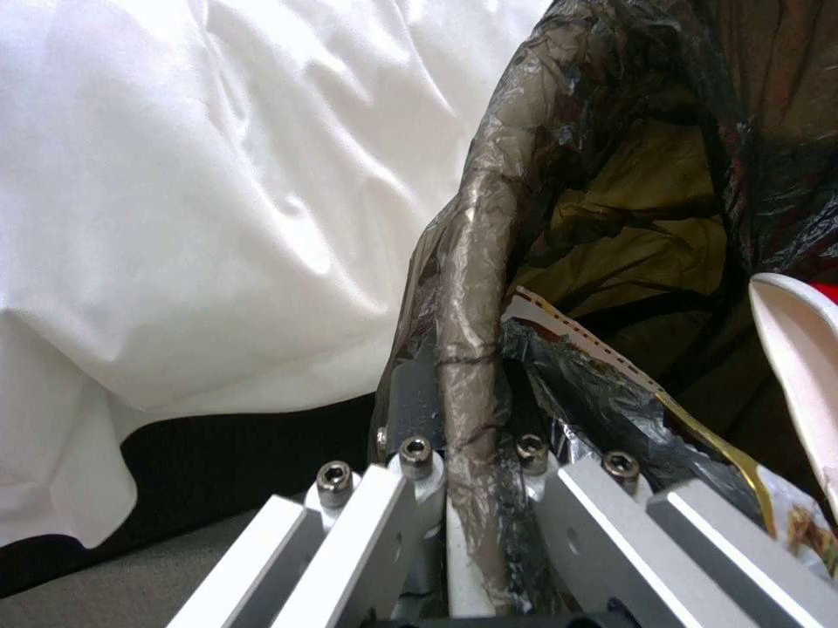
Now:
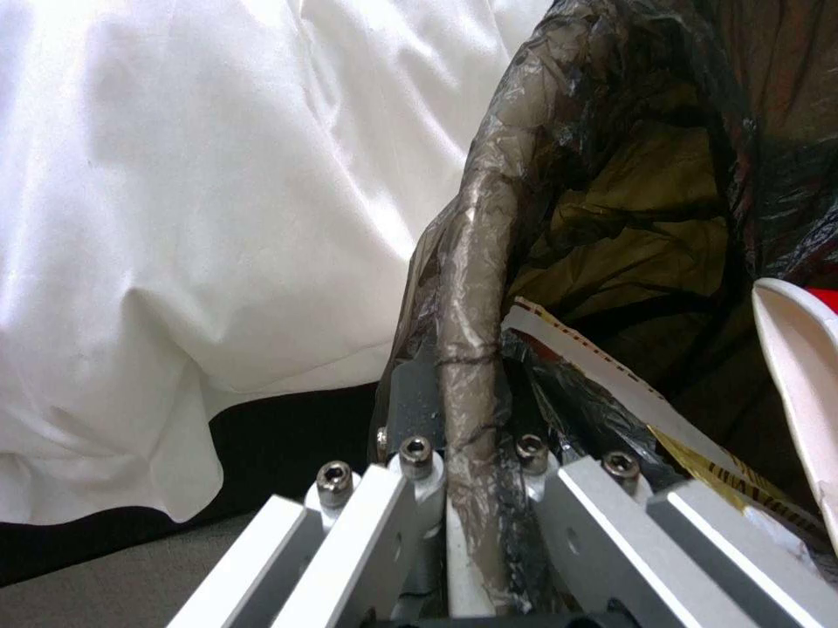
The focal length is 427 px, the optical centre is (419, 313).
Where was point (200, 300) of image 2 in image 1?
[90, 319]
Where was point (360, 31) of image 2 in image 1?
[268, 45]
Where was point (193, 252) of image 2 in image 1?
[80, 271]
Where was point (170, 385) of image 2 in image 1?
[65, 408]
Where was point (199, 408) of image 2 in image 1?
[106, 429]
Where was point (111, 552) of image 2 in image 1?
[41, 583]
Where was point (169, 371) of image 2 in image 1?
[63, 393]
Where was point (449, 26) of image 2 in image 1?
[361, 39]
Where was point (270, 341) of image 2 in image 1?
[174, 359]
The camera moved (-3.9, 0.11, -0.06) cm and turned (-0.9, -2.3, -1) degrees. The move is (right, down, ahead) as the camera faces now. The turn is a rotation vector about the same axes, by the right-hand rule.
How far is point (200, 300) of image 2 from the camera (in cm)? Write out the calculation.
In image 1: (90, 319)
Lens distortion: small
Without the rotation = (90, 319) rotated by (0.9, 2.3, 1) degrees = (117, 307)
Parallax in x = 117 − 200 = -83 px
Pixels from centre = 117 − 419 = -302 px
Depth = (focal length × move right − pixels from centre × move ahead) ÷ parallax = (427 × (-3.9) − (-302) × (-0.06)) ÷ (-83) = (-1665.3 − 18.12) ÷ (-83) = -1683.42 ÷ (-83) = 20.3 cm
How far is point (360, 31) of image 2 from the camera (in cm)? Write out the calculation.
In image 1: (268, 45)
Lens distortion: small, but non-square pixels can throw off triangulation
Depth by eye ≈ 23.4 cm
